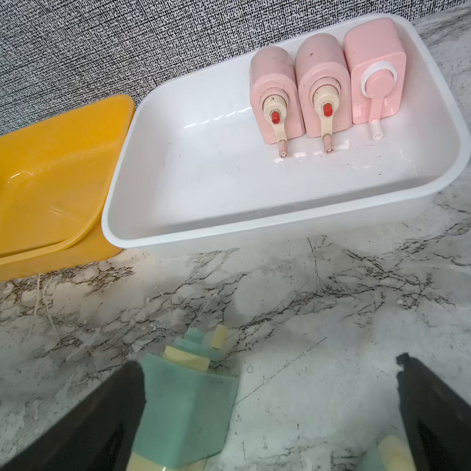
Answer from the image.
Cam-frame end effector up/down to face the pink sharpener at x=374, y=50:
up
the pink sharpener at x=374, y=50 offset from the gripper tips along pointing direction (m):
0.252
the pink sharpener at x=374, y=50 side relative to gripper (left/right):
right
